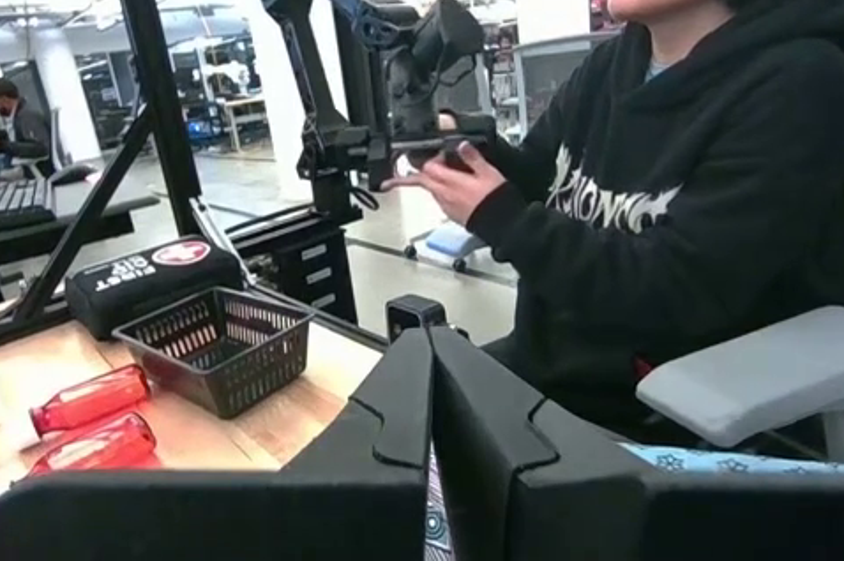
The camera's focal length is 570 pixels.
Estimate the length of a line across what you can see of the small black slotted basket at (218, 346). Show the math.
Actual span ~ 14.2 cm
Edges: (155, 381), (306, 314)
Span in pixels = sqrt((306 - 155)**2 + (381 - 314)**2) = 165 px
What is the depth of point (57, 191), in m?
1.337
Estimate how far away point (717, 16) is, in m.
0.523
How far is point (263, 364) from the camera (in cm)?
46.1
